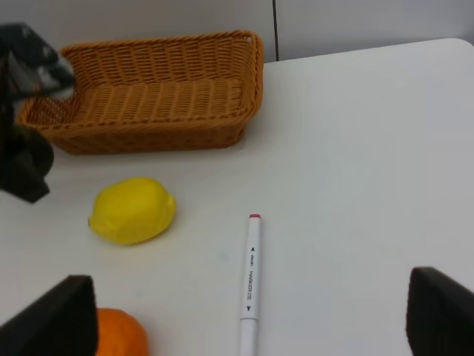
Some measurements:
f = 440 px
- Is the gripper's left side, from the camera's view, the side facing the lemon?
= yes
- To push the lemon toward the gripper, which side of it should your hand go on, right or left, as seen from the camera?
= left
